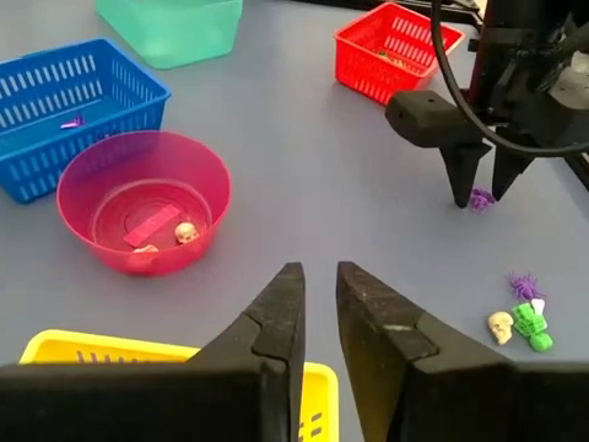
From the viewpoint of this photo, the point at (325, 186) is 37.2 centimeters away.
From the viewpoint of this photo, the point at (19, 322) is 24.4 centimeters away.
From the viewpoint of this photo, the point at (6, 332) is 23.9 centimeters away.
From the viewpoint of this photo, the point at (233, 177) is 35.8 centimeters away.
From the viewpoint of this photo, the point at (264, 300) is 8.0 centimeters away.
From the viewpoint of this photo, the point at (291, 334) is 6.7 centimeters away.
